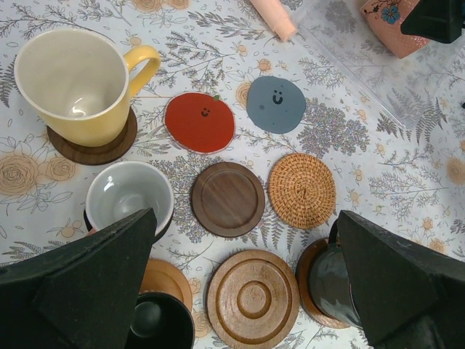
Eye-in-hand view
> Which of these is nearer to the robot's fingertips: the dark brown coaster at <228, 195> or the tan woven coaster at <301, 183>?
the dark brown coaster
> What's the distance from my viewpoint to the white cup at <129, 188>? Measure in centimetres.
approx. 31.7 cm
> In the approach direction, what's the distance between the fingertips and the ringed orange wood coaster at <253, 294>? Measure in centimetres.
approx. 4.5 cm
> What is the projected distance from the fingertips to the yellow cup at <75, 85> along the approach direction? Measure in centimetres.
approx. 19.5 cm
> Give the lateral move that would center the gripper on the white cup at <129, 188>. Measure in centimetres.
12.0 cm to the left
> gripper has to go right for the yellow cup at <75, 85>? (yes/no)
no
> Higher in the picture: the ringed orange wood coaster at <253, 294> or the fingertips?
the fingertips
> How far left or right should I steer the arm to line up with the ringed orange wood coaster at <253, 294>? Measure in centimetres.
0.7 cm to the right
